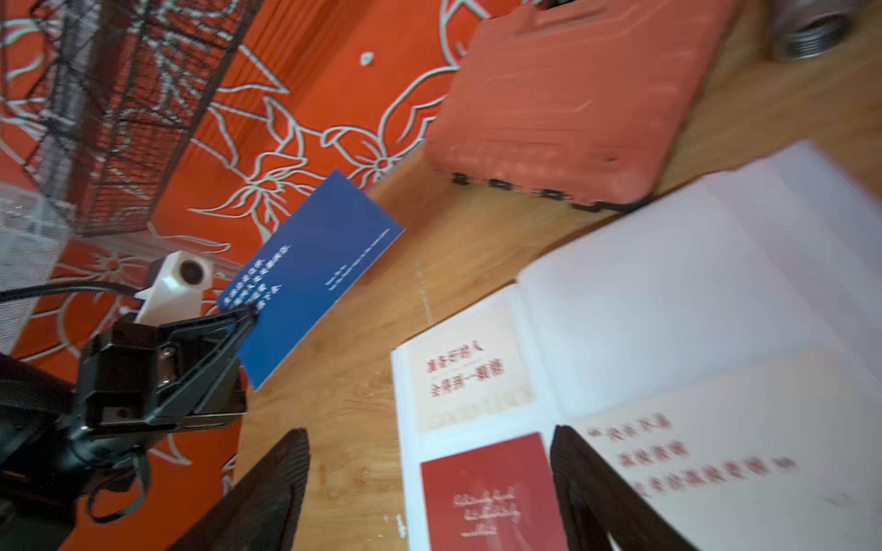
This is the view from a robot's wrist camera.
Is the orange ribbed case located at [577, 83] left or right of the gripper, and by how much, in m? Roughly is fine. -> right: 0.13
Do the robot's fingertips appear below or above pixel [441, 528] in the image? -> Above
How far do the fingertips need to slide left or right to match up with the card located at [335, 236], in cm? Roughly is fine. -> left: 8
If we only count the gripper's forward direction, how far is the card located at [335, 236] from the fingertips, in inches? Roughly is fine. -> 7
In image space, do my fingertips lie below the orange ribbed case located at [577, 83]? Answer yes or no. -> Yes
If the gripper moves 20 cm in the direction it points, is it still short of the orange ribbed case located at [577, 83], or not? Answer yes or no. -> Yes
